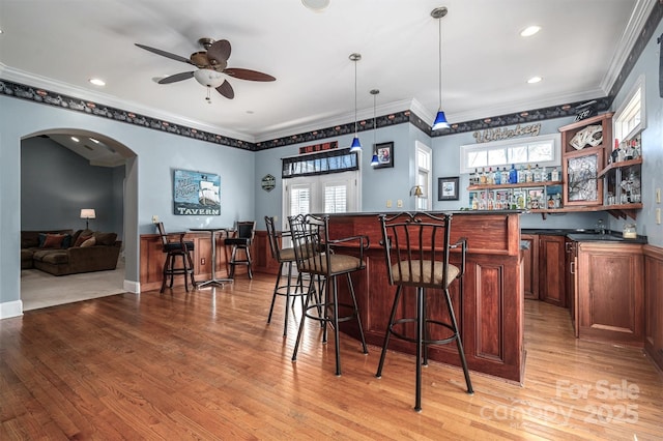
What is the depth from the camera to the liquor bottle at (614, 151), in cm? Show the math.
Edges: (616, 138), (612, 163)
Physical size across the line of sight: about 27.3 cm
Size in the image = sqrt((616 - 612)^2 + (163 - 138)^2) = 25 px
Focal length: about 310 px
Distance = focal length * physical size / size in the image = 310 * 27.3 / 25 = 338.5 cm
